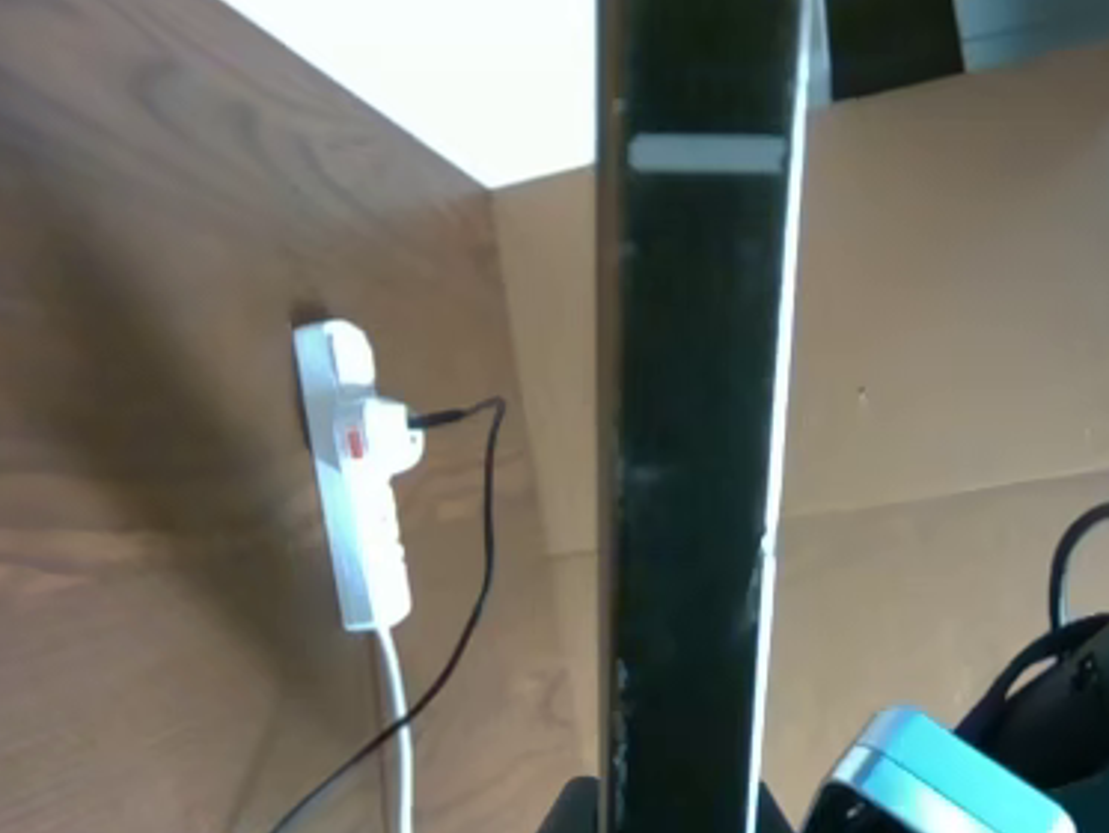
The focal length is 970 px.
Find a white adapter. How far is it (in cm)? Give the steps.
Location: (364, 444)
Opposite edges: (344, 323), (397, 622)
Span in pixels = √((397 − 344)² + (622 − 323)²) = 304 px
Actual span ≈ 20.6 cm
Distance = focal length × actual span ÷ span in pixels = 970 × 20.6 ÷ 304 = 65.7 cm
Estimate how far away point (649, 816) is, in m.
0.065
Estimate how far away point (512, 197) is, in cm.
107.4
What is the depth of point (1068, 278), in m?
0.936
